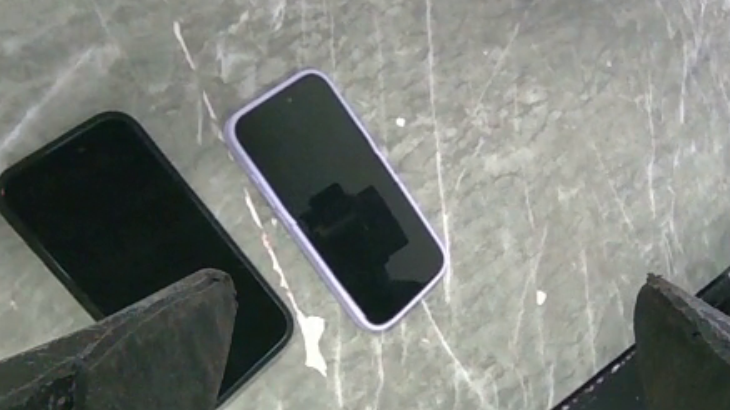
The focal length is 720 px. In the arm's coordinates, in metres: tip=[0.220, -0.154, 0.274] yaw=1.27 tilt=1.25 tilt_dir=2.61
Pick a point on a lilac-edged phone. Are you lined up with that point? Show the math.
Lilac-edged phone: at (312, 159)
Where the gripper would land, going straight down: (137, 356)
Offset right in the image ≈ 0.076 m
Offset up in the image ≈ 0.116 m
Image right, in the arm's axes = (cos(yaw), sin(yaw)) = (cos(1.27), sin(1.27)) = (0.296, 0.955)
Image up, in the arm's axes = (-sin(yaw), cos(yaw)) = (-0.955, 0.296)
Move = offset right · image right + offset up · image up = 0.076 · (0.296, 0.955) + 0.116 · (-0.955, 0.296) = (-0.088, 0.107) m
Goal = tip + move = (0.220, -0.154) + (-0.088, 0.107) = (0.132, -0.047) m
Distance to move = √((-0.088)² + 0.107²) = 0.139 m
Lined up (within 0.02 m)? 0.139 ≥ 0.02, so no
